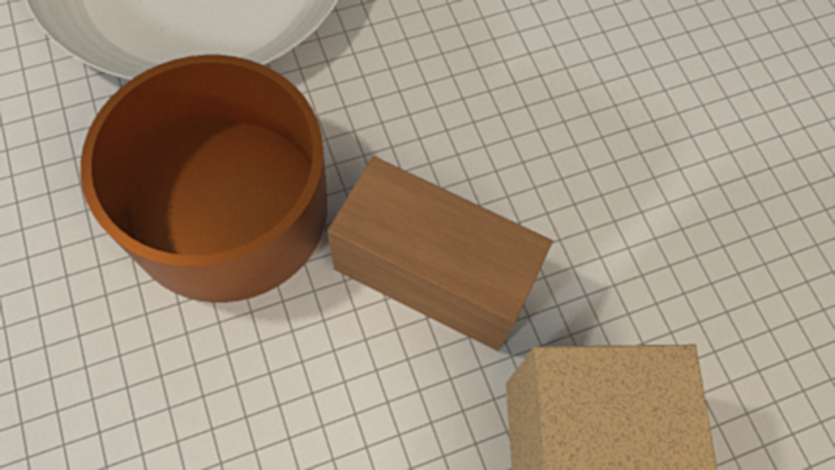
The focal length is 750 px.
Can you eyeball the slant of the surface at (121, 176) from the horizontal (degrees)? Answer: 88°
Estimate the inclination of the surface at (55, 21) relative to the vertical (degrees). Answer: 47°
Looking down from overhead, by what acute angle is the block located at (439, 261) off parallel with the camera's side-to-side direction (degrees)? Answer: 27°
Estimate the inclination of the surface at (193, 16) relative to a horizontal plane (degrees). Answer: 0°
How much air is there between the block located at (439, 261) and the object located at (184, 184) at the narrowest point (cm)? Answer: 1 cm
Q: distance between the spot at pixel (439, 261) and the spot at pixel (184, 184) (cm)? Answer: 14 cm
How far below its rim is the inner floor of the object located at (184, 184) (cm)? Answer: 5 cm
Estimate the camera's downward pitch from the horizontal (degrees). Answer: 67°
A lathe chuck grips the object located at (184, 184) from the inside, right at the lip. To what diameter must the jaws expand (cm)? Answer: 9 cm
